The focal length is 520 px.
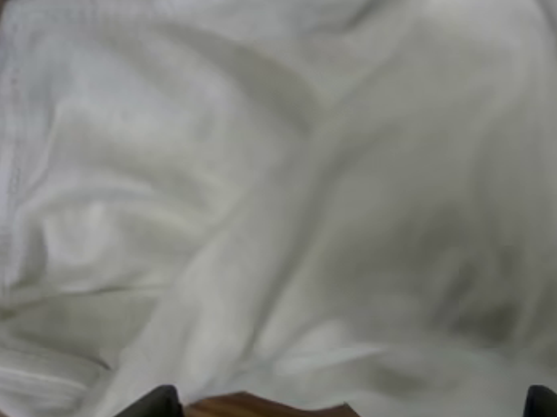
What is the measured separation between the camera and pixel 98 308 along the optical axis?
15.6cm

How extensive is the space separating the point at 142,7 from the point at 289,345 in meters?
0.101

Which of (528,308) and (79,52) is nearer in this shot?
(79,52)

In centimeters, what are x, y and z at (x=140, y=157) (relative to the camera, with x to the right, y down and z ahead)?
(-3.6, -1.3, 14.8)

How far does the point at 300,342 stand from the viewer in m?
0.157

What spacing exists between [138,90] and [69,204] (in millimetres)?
36

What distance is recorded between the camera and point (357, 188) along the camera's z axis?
15.2 cm

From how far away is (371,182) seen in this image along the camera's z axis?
15.2 centimetres

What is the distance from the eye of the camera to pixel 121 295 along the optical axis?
156 millimetres

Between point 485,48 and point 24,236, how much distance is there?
0.451 ft

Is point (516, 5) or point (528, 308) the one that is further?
point (528, 308)

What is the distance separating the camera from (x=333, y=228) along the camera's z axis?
154mm

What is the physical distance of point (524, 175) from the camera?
153 mm

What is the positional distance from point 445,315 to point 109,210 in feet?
0.344

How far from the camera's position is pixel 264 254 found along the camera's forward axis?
152mm

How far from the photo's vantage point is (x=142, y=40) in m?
0.143

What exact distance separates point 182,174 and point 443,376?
0.102 meters

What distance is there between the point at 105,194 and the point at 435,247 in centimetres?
9.7

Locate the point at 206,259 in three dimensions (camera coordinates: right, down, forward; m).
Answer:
(-0.020, 0.014, 0.152)

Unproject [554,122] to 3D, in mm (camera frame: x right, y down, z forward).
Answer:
(84, -26, 149)
